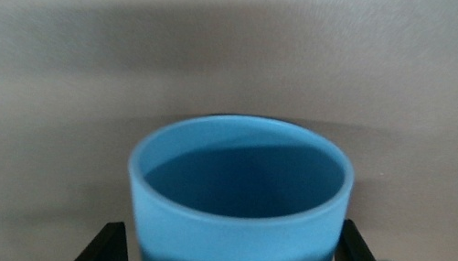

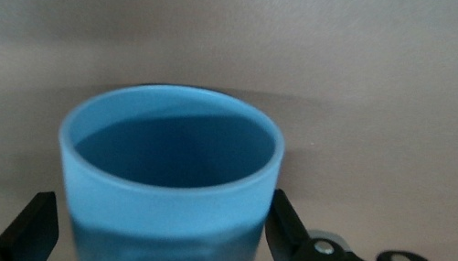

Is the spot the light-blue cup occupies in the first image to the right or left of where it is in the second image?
right
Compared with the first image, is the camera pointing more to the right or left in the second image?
right
